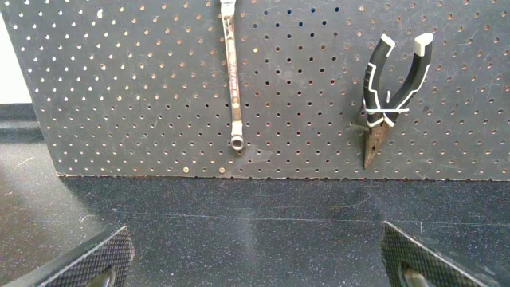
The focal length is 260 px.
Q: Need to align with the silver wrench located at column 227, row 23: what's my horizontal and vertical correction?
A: To point right at the silver wrench located at column 227, row 23, I need to shift 4.0 centimetres to the left and 6.6 centimetres up.
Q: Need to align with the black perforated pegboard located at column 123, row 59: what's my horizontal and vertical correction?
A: To point right at the black perforated pegboard located at column 123, row 59, I need to shift 17.5 centimetres to the left and 2.5 centimetres up.
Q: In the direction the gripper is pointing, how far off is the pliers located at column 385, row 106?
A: Along where the gripper points, the separation between its tips and the pliers located at column 385, row 106 is 22.3 centimetres.
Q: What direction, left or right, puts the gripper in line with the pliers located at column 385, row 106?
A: From the hand's current position, the pliers located at column 385, row 106 is to the right.
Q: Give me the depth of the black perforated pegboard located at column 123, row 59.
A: Looking through the camera, the black perforated pegboard located at column 123, row 59 is about 32.2 centimetres away.
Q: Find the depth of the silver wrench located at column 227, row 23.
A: The estimated depth of the silver wrench located at column 227, row 23 from the camera is 28.2 centimetres.
